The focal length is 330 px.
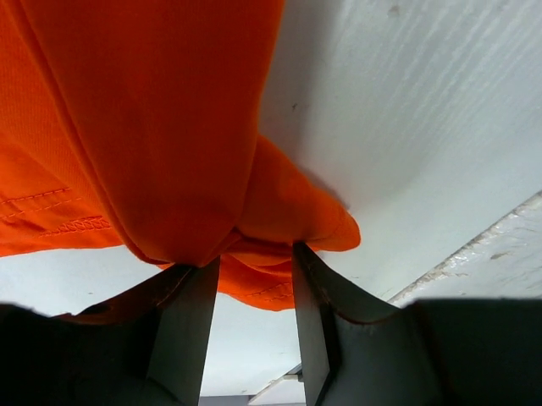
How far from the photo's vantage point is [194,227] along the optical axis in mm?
108

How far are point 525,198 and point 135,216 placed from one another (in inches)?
6.50

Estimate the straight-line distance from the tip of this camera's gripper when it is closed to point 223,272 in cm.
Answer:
2.2

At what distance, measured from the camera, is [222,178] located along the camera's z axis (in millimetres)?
100

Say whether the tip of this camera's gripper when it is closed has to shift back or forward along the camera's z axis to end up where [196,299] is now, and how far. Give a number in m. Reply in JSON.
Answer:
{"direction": "back", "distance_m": 0.048}

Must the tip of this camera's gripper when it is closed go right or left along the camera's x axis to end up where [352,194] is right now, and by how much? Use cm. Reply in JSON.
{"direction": "right", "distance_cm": 4.1}

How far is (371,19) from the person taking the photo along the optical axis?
0.083 metres

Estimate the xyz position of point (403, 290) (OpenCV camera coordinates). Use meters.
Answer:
(0.092, 0.055, 0.221)

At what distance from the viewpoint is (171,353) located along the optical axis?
76 millimetres

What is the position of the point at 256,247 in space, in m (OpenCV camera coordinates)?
(-0.004, 0.016, 0.135)

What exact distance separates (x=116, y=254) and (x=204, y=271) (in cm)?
6.9

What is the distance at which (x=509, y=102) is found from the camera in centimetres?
10.6

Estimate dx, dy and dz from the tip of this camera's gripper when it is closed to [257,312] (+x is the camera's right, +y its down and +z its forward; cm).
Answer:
(-0.2, 5.7, 8.4)

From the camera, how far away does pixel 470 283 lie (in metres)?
0.217

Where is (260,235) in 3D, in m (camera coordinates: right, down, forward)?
(-0.003, 0.010, 0.126)

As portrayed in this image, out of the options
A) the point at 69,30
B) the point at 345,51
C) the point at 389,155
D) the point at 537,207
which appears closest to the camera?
the point at 69,30

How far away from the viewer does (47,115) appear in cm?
8.8

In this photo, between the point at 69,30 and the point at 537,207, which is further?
the point at 537,207

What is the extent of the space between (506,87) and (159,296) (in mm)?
118

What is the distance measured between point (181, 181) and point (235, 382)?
0.404m

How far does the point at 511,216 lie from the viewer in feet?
0.521

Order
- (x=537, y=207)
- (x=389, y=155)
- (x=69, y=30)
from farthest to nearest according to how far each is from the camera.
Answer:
(x=537, y=207)
(x=389, y=155)
(x=69, y=30)

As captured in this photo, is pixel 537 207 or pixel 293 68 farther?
pixel 537 207

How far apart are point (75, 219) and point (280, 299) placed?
102 millimetres

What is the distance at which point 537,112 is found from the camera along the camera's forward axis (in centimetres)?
11.0

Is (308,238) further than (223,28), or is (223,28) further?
(308,238)
